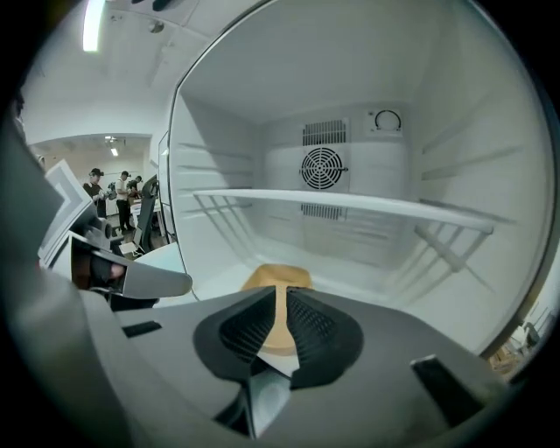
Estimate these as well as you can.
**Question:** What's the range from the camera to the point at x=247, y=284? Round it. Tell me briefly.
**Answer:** The point at x=247, y=284 is at a depth of 9 in.

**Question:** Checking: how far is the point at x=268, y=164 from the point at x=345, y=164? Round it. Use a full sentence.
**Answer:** Measured point to point, the point at x=268, y=164 and the point at x=345, y=164 are 7 in apart.

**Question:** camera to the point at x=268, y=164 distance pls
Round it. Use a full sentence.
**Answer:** The point at x=268, y=164 lies at roughly 12 in from the camera.

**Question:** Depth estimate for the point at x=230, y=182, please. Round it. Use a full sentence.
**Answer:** The point at x=230, y=182 lies at roughly 11 in from the camera.

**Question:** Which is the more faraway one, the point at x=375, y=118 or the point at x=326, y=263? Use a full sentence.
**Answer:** Of the point at x=375, y=118 and the point at x=326, y=263, the more remote from the camera is the point at x=326, y=263.

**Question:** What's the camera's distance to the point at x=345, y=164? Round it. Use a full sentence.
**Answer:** From the viewpoint of this photo, the point at x=345, y=164 is 9 in away.

